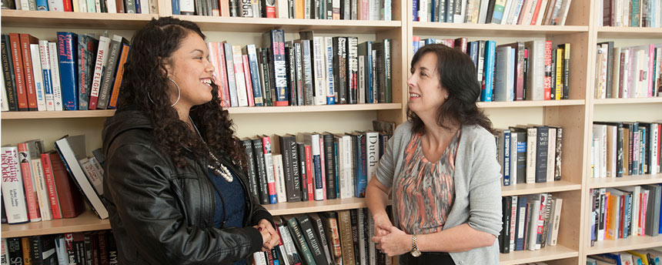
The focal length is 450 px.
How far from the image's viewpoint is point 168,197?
116 cm

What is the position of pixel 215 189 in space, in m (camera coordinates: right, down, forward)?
(-0.33, 0.17, 1.28)

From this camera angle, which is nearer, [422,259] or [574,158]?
[422,259]

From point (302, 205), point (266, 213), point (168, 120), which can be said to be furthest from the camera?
point (302, 205)

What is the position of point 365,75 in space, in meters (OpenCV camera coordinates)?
(0.14, -0.24, 1.86)

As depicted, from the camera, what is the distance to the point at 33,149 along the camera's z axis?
1.64 meters

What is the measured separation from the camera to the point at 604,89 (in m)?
2.13

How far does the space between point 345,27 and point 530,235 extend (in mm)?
1302

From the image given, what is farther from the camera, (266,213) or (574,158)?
(574,158)

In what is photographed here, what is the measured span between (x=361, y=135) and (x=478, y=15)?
2.46 feet

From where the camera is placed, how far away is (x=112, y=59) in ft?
5.23

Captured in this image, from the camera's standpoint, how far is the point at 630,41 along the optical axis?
236 centimetres

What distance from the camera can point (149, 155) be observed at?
45.4 inches

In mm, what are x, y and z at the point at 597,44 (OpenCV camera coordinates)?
(1262, -417, 2107)

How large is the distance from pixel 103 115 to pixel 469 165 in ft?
4.19

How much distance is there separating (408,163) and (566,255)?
1.04m

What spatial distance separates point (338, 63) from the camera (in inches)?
71.4

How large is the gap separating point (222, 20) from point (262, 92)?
31 centimetres

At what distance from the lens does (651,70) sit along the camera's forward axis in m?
2.16

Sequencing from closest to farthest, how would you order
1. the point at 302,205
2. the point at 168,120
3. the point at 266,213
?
1. the point at 168,120
2. the point at 266,213
3. the point at 302,205

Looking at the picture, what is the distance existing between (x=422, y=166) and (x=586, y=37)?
3.53 ft

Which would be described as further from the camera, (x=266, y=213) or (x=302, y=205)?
(x=302, y=205)

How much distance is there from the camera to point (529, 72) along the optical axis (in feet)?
6.60
